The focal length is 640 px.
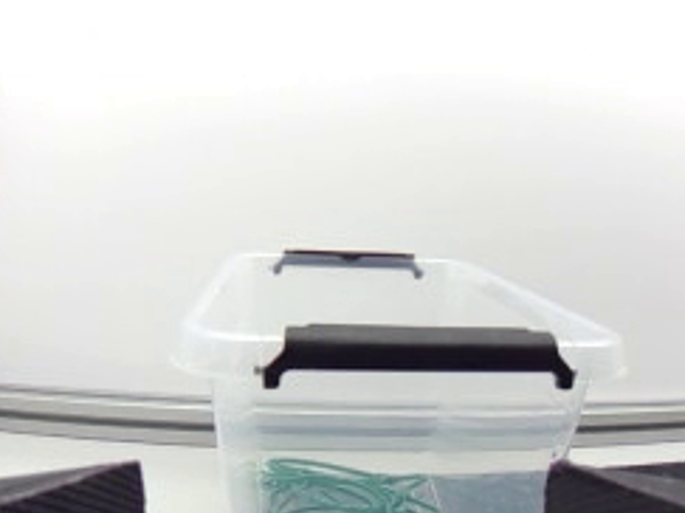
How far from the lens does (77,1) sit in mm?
572

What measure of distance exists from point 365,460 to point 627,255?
0.497 m

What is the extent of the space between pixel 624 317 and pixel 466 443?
47.3 centimetres

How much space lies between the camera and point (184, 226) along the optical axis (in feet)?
1.993

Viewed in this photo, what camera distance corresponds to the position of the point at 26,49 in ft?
1.882

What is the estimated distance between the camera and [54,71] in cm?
57.9

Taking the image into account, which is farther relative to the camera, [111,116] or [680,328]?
[680,328]

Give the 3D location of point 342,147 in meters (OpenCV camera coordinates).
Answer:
(0.000, -0.105, 0.609)

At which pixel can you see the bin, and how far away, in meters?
(311, 412), 0.245 meters

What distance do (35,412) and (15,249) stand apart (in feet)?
0.551

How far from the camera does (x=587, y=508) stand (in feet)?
0.290

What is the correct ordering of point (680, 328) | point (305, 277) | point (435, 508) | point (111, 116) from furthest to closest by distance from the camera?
point (680, 328), point (111, 116), point (305, 277), point (435, 508)

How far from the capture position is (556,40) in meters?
0.610

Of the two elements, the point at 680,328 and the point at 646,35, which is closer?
the point at 646,35

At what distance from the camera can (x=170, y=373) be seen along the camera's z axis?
62.4 cm

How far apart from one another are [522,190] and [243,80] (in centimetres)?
29.6

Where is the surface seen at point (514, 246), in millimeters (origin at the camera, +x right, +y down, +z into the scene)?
(174, -11, 632)

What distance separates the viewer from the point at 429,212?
622mm
